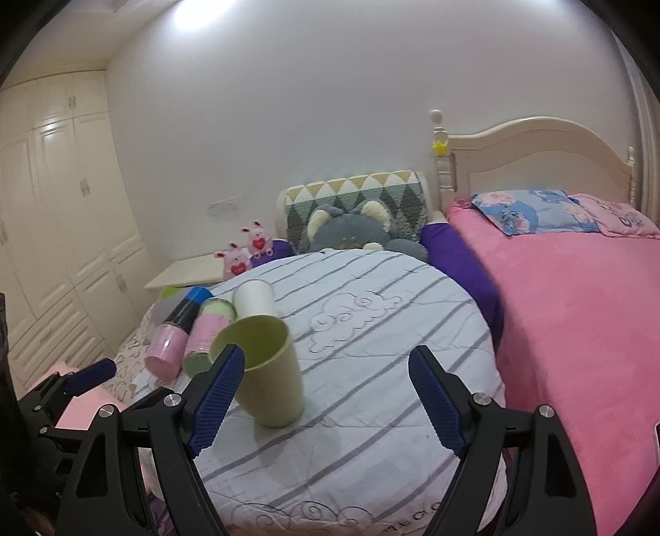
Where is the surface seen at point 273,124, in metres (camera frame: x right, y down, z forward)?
(-0.276, -0.839, 1.149)

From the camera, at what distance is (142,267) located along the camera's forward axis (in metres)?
1.732

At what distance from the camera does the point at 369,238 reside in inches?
39.57

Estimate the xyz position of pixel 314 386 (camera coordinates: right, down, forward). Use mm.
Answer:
(-12, 120, 276)

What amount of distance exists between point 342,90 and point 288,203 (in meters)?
0.651

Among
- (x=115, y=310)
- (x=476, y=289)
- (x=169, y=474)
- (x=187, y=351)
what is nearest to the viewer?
(x=169, y=474)

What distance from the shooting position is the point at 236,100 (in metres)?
1.089

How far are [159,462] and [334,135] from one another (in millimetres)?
1349

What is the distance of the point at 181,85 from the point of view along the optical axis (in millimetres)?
1041

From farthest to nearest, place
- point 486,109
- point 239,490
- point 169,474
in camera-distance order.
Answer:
point 486,109, point 239,490, point 169,474

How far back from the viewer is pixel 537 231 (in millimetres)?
761

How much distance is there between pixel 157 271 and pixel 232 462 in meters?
2.194

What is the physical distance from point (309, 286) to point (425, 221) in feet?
2.596

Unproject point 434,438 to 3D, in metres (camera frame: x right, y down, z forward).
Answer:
(0.099, 0.141, 0.184)

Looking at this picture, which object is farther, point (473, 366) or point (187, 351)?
point (187, 351)

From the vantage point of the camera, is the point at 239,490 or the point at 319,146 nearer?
the point at 239,490

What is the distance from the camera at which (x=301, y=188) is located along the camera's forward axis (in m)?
1.241

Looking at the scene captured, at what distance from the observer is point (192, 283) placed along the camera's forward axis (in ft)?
4.369

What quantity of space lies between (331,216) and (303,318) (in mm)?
758

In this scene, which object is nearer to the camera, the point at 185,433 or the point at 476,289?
the point at 185,433

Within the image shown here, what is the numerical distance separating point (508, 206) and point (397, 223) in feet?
1.741

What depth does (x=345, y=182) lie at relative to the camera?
117.8cm

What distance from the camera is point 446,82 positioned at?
853mm
